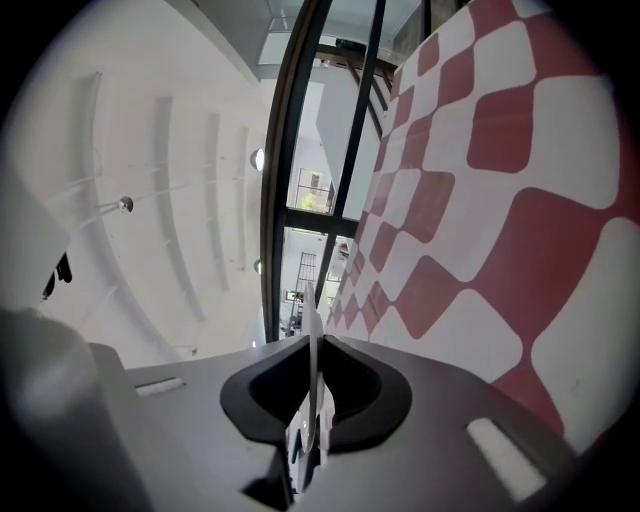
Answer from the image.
Question: Find the distance between the spot at pixel (253, 159) and the camera. Measure in meters.
Answer: 2.871

Question: How far is the spot at pixel (255, 154) from the spot at pixel (419, 131)? Measure in meters.
Answer: 3.793

Question: Depth-wise, which is further back, the spot at pixel (255, 154) or the spot at pixel (419, 131)?
Answer: spot at pixel (255, 154)

Question: is the spot at pixel (416, 283) behind the spot at pixel (180, 238) depth-wise
Return a boolean.
Answer: false

Question: Would you say the spot at pixel (422, 154) sits under 0.3 metres away from the camera? Return a boolean.
Answer: true

Question: So how far away from us is the spot at pixel (415, 290) in this picture? Measure in meters.
Answer: 0.161

